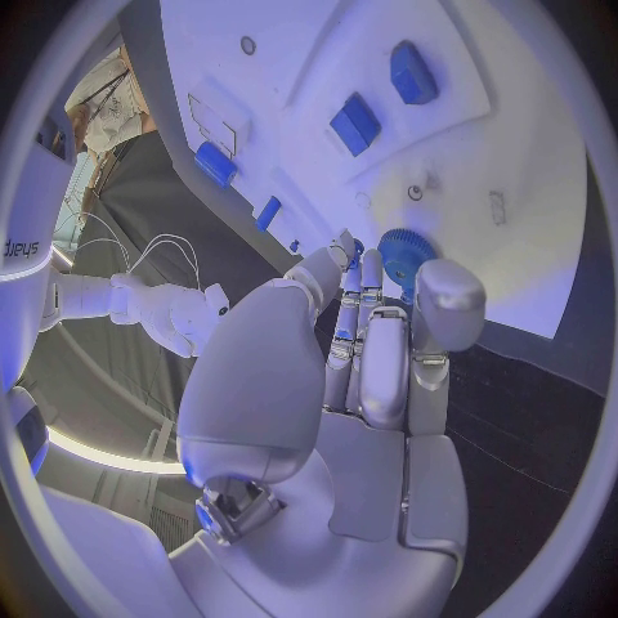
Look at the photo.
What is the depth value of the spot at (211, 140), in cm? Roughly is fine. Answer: 17cm
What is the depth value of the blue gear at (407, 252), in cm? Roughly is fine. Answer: 12cm
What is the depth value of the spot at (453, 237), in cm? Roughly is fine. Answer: 10cm
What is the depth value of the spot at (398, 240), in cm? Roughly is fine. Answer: 12cm
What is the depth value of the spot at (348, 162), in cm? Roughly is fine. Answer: 11cm
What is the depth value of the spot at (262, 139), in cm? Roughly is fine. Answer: 14cm
